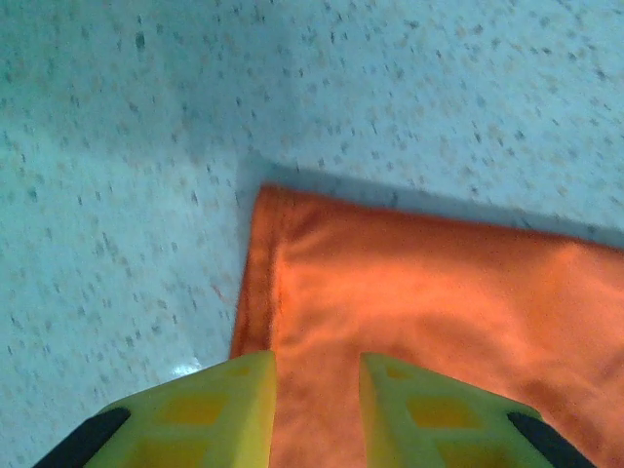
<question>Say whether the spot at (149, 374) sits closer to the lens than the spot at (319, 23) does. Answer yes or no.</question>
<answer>no</answer>
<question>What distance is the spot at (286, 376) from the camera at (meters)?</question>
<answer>It's roughly 0.164 m from the lens.</answer>
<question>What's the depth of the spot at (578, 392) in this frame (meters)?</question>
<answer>About 0.174 m from the camera.</answer>
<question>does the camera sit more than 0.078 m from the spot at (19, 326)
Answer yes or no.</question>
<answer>yes</answer>
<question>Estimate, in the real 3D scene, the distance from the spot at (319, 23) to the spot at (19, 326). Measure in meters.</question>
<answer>Around 0.166 m.</answer>
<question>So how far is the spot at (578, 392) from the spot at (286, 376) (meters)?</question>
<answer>My estimate is 0.136 m.</answer>
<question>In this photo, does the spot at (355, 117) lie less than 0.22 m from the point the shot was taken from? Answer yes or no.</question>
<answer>yes</answer>
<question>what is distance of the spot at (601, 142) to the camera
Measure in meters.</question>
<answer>Maybe 0.148 m.</answer>
